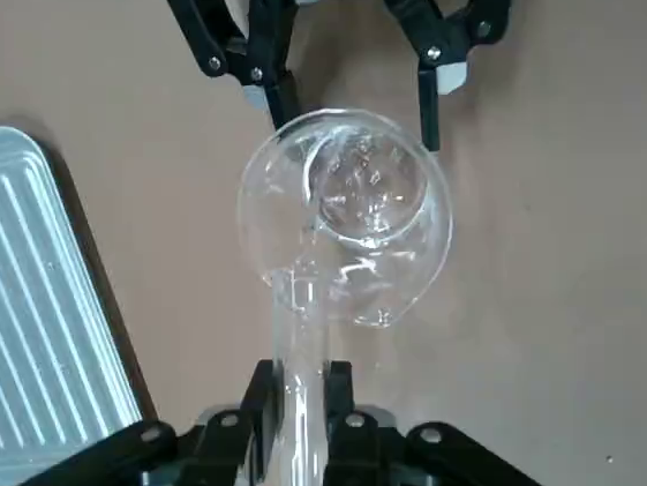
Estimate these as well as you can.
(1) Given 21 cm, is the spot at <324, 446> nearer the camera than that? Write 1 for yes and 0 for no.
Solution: 1
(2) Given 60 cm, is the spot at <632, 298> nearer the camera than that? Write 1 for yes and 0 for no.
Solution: 1
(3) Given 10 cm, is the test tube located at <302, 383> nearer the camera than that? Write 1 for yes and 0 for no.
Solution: 0
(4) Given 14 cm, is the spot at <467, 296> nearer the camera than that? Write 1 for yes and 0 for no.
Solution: 0
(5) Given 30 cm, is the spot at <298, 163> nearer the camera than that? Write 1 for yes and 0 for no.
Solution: 1
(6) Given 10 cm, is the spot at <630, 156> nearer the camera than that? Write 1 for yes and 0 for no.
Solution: 0
